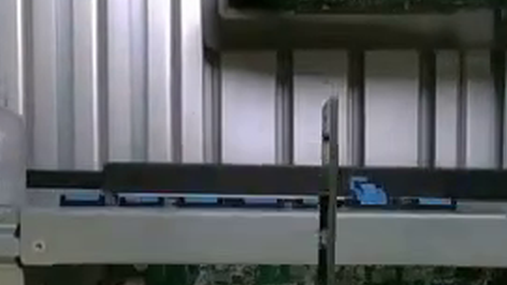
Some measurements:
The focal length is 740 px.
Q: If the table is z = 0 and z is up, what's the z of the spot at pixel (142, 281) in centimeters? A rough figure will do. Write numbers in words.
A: two centimetres
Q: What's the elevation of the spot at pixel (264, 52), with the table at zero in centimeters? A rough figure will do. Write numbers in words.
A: zero centimetres
